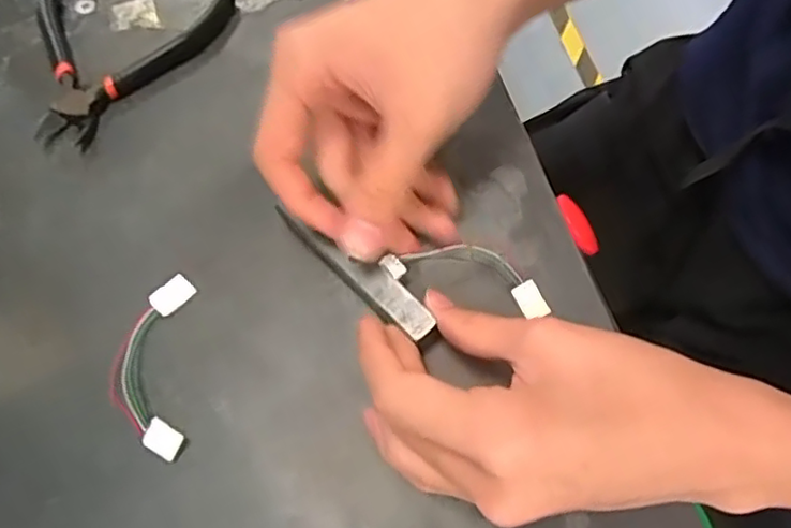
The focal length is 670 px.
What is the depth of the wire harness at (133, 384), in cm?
29.1
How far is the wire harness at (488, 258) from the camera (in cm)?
30.4
